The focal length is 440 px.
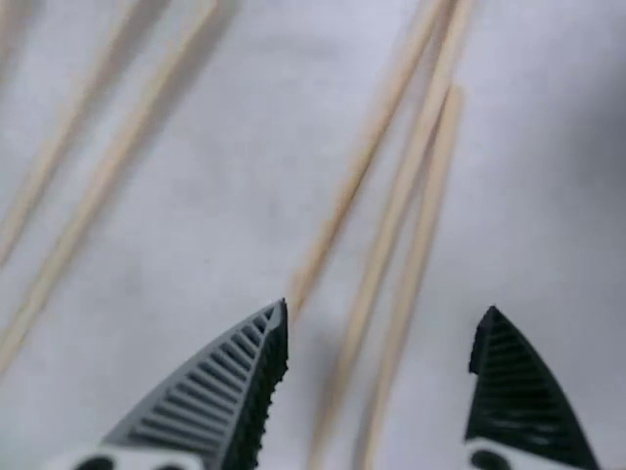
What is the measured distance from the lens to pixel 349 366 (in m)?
0.174

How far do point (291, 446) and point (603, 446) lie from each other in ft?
0.422

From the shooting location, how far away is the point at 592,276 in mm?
156

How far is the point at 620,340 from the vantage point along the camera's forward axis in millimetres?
164

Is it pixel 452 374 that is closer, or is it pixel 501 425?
pixel 501 425

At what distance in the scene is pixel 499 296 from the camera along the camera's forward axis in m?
0.160

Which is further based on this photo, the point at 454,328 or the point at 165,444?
the point at 454,328

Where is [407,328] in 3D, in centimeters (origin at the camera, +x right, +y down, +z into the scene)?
(3.9, 3.7, 16.7)

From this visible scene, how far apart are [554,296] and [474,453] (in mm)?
102

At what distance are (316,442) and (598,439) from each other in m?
0.115

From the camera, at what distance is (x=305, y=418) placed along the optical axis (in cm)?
18.4

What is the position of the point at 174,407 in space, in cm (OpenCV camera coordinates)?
(-2.7, 3.7, 9.2)

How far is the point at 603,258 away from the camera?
15.3 cm

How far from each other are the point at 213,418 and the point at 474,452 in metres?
0.050

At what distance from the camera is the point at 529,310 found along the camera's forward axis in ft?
0.530

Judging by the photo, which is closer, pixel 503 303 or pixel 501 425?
pixel 501 425

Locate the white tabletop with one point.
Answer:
[196, 245]

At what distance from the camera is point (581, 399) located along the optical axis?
0.175 meters
